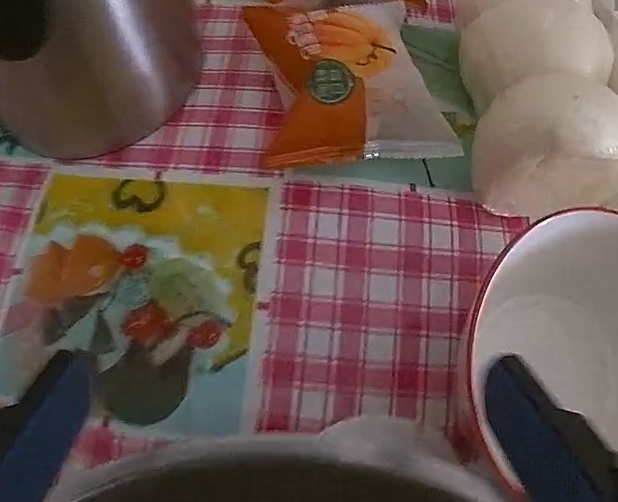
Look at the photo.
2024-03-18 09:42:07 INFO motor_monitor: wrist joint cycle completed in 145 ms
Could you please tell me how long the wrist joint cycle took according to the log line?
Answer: The wrist joint cycle took 145 ms.
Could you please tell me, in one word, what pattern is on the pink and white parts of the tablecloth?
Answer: Plaid
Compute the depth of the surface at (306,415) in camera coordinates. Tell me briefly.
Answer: It's 203mm away.
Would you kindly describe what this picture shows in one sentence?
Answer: A close view of a colourful tablecloth with a small orange and white packet, a white bowl with a red rim, a shiny metal container and some rounded white objects on it, with dark gripper fingers at the lower edges.
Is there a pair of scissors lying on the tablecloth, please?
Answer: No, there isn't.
